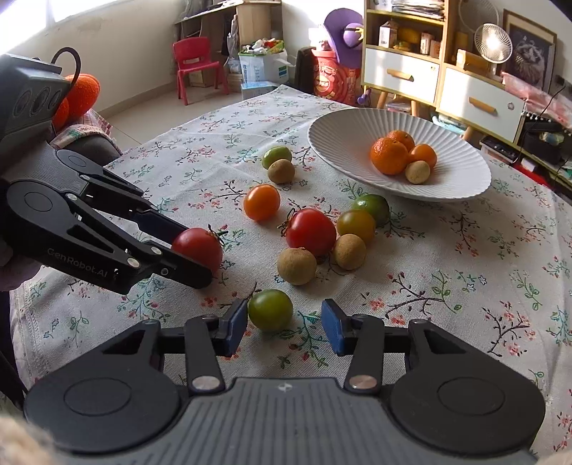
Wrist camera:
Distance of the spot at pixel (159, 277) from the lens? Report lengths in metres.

0.193

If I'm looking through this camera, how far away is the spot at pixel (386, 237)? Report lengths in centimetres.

20.9

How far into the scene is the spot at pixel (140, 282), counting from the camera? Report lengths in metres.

0.190

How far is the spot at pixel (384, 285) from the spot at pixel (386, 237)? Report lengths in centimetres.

4.8

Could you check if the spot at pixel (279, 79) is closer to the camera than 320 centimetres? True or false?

true

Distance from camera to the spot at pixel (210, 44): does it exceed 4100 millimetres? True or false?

false

